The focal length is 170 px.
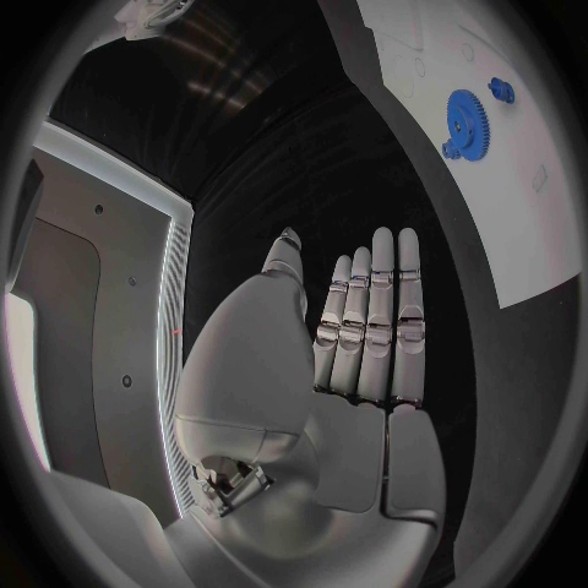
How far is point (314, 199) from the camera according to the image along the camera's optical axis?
631 millimetres

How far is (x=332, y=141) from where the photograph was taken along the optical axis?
0.622m

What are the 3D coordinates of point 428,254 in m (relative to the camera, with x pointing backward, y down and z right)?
(-0.399, -0.099, 0.406)

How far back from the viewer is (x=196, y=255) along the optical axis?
3.711 ft

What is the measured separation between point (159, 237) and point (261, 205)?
3.322ft

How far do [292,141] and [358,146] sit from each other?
394mm

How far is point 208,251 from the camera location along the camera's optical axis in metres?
1.027

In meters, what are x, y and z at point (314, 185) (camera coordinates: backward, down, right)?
(-0.639, -0.372, 0.082)

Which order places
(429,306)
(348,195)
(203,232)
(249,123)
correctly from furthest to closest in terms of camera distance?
(203,232), (249,123), (348,195), (429,306)

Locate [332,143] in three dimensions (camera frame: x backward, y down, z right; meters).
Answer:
(-0.619, -0.550, 0.171)

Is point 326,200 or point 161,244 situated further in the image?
point 161,244

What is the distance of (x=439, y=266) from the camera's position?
0.385m

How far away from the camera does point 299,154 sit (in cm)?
71.4

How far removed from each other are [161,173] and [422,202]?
69.59 inches

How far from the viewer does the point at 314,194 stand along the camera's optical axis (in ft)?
2.081

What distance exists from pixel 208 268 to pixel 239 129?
82.6cm

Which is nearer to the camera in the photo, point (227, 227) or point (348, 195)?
point (348, 195)

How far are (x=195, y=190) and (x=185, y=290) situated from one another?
761 mm

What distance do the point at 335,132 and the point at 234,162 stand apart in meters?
0.806

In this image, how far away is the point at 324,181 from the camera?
0.617m

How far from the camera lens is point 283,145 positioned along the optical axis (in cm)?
79.2

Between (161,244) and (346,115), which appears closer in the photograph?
(346,115)

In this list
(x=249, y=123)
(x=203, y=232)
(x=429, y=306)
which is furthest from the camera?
(x=203, y=232)
